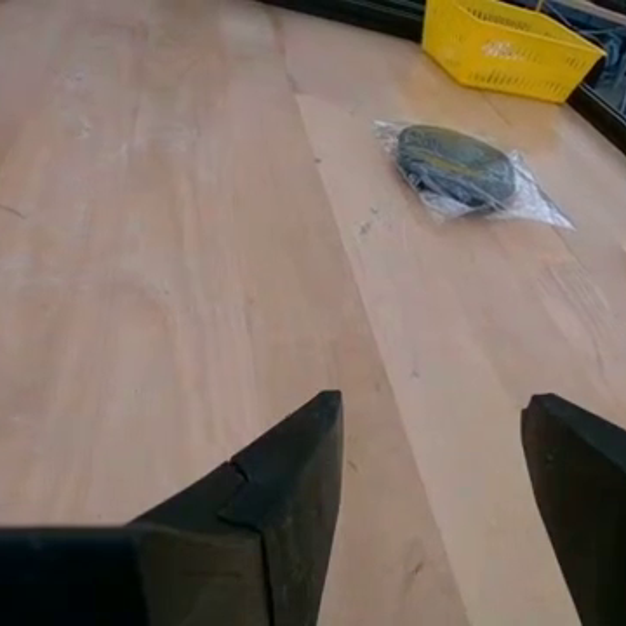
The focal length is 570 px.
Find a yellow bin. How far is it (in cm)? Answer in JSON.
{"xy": [503, 49], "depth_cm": 49.9}
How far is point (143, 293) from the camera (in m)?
0.201
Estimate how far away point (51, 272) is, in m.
0.196
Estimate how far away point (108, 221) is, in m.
0.225
